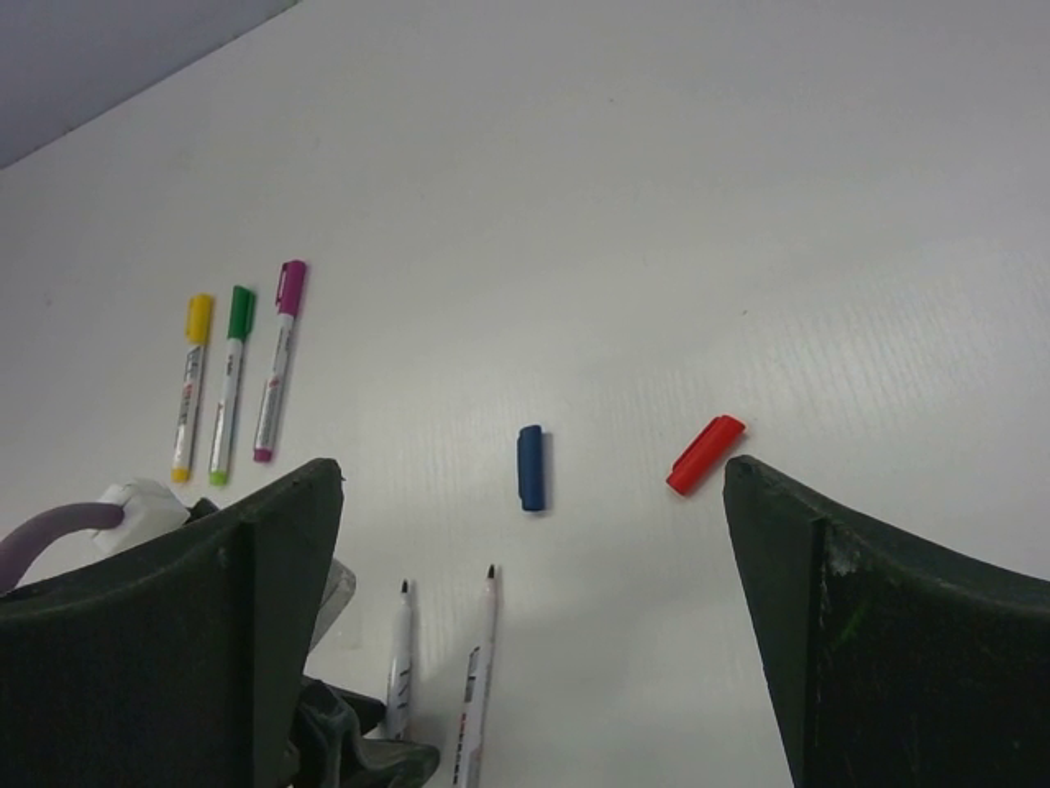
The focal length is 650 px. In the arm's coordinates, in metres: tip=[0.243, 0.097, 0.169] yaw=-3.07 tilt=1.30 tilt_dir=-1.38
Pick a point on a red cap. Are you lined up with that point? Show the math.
Red cap: pixel (724, 430)
Spot straight below the gripper: (685, 558)
Error right in the image ≈ 0.025 m
Error up in the image ≈ 0.052 m
Image right, in the arm's axes = (cos(yaw), sin(yaw)) = (cos(-3.07), sin(-3.07)) = (-0.997, -0.072)
Image up, in the arm's axes = (-sin(yaw), cos(yaw)) = (0.072, -0.997)
Move = error right × image right + error up × image up = 0.025 × (-0.997, -0.072) + 0.052 × (0.072, -0.997) = (-0.021, -0.054) m
New position = tip + move = (0.243, 0.097) + (-0.021, -0.054) = (0.222, 0.043) m
Distance to move = √((-0.021)² + (-0.054)²) = 0.058 m
Lined up (within 0.02 m)? 0.058 ≥ 0.02, so no
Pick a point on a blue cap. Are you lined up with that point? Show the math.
Blue cap: pixel (530, 439)
Spot straight below the gripper: (685, 558)
Error right in the image ≈ -0.070 m
Error up in the image ≈ 0.062 m
Image right, in the arm's axes = (cos(yaw), sin(yaw)) = (cos(-3.07), sin(-3.07)) = (-0.997, -0.072)
Image up, in the arm's axes = (-sin(yaw), cos(yaw)) = (0.072, -0.997)
Move = error right × image right + error up × image up = -0.070 × (-0.997, -0.072) + 0.062 × (0.072, -0.997) = (0.074, -0.057) m
New position = tip + move = (0.243, 0.097) + (0.074, -0.057) = (0.317, 0.040) m
Distance to move = √(0.074² + (-0.057)²) = 0.093 m
Lined up (within 0.02 m)? 0.093 ≥ 0.02, so no
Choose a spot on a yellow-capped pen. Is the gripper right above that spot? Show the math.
Yellow-capped pen: pixel (199, 312)
Spot straight below the gripper: (685, 558)
Error right in the image ≈ -0.332 m
Error up in the image ≈ 0.194 m
Image right, in the arm's axes = (cos(yaw), sin(yaw)) = (cos(-3.07), sin(-3.07)) = (-0.997, -0.072)
Image up, in the arm's axes = (-sin(yaw), cos(yaw)) = (0.072, -0.997)
Move = error right × image right + error up × image up = -0.332 × (-0.997, -0.072) + 0.194 × (0.072, -0.997) = (0.345, -0.170) m
New position = tip + move = (0.243, 0.097) + (0.345, -0.170) = (0.588, -0.073) m
Distance to move = √(0.345² + (-0.170)²) = 0.385 m
Lined up (within 0.02 m)? 0.385 ≥ 0.02, so no
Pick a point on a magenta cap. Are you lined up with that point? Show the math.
Magenta cap: pixel (292, 271)
Spot straight below the gripper: (685, 558)
Error right in the image ≈ -0.245 m
Error up in the image ≈ 0.205 m
Image right, in the arm's axes = (cos(yaw), sin(yaw)) = (cos(-3.07), sin(-3.07)) = (-0.997, -0.072)
Image up, in the arm's axes = (-sin(yaw), cos(yaw)) = (0.072, -0.997)
Move = error right × image right + error up × image up = -0.245 × (-0.997, -0.072) + 0.205 × (0.072, -0.997) = (0.259, -0.187) m
New position = tip + move = (0.243, 0.097) + (0.259, -0.187) = (0.502, -0.090) m
Distance to move = √(0.259² + (-0.187)²) = 0.319 m
Lined up (within 0.02 m)? 0.319 ≥ 0.02, so no
